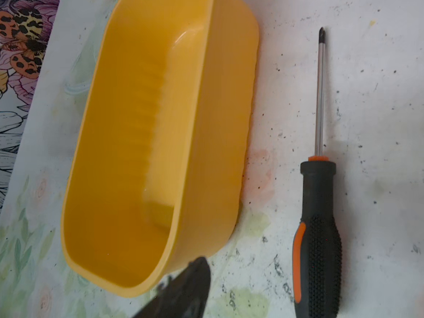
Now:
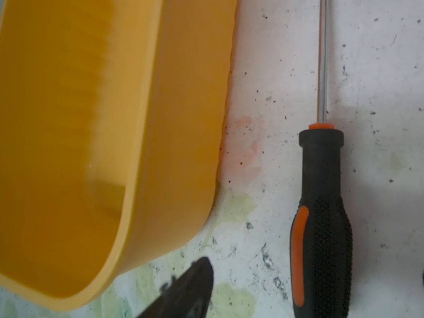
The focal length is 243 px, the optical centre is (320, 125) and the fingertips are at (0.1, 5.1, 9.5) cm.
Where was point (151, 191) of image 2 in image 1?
[193, 209]
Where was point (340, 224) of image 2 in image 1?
[330, 237]
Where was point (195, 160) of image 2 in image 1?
[223, 185]
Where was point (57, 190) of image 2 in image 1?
[122, 208]
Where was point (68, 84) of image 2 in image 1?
[133, 125]
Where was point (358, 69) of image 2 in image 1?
[349, 111]
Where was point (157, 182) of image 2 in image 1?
[197, 201]
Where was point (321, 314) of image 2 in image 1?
[314, 310]
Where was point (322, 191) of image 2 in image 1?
[317, 210]
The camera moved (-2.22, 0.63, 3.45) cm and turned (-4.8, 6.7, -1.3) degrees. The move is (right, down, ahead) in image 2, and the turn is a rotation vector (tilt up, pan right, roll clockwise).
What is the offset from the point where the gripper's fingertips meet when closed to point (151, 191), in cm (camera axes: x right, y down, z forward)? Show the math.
Same point in image 1: (193, 209)
Lens distortion: small
Without the rotation = (193, 209) rotated by (4.8, -6.7, 1.3) degrees = (156, 189)
Shift in x = 156 - 151 = 5 px, too small to triangulate
Estimated depth ~ 11.4 cm
Right of the camera ~ -7.9 cm
Down from the camera ~ 2.9 cm
Offset = (right, down, depth) - fingertips = (-7.9, 2.9, 11.4) - (0.1, 5.1, 9.5) = (-8.0, -2.2, 1.9) cm
Would closing now pinch that exact spot? no
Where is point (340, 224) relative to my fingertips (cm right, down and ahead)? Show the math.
Same point in image 1: (330, 237)
Lens distortion: small
Without the rotation = (330, 237) rotated by (4.8, -6.7, 1.3) degrees = (299, 213)
Shift in x = 299 - 340 = -41 px
Pixels from centre = 299 - 320 = -21 px
Depth = (focal length * move right - pixels from centre * move ahead) / shift = (243 * (-2.22) - (-21) * 3.45) / (-41) = (-539.46 - (-72.45)) / (-41) = -467.01 / (-41) = 11.4 cm
Right of the camera ~ 0.9 cm
Down from the camera ~ 4.3 cm
Offset = (right, down, depth) - fingertips = (0.9, 4.3, 11.4) - (0.1, 5.1, 9.5) = (0.8, -0.8, 1.9) cm
Would closing now pinch that exact spot? no
